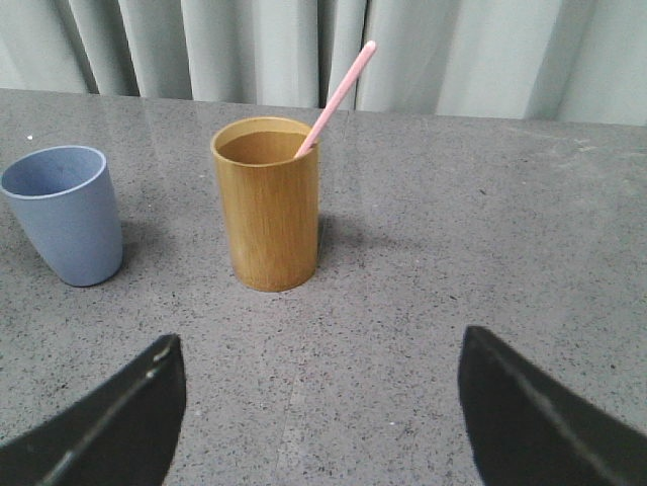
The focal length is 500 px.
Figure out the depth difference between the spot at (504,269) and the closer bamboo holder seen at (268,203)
About 0.090 metres
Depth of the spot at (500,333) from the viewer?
About 0.400 metres
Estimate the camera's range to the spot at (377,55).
About 0.670 metres
